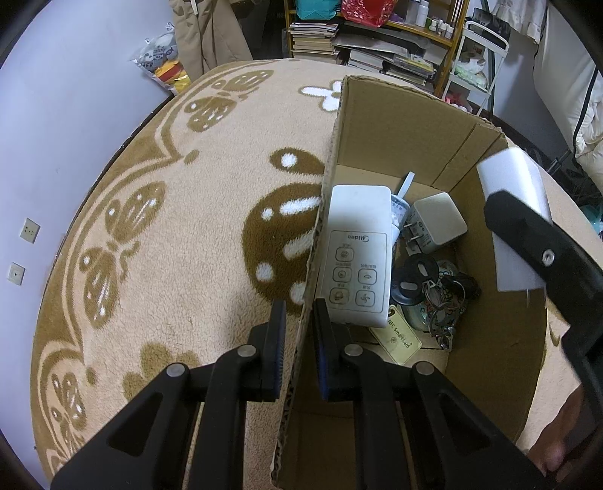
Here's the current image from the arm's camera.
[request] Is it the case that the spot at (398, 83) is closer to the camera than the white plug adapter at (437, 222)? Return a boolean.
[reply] False
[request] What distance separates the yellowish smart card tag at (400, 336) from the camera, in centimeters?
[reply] 17.0 centimeters
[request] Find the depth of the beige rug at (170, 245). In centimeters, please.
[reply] 20.8 centimeters
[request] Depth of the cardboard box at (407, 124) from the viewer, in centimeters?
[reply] 15.3 centimeters
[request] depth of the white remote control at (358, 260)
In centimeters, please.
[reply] 14.9 centimeters
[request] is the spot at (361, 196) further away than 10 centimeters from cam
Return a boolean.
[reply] True
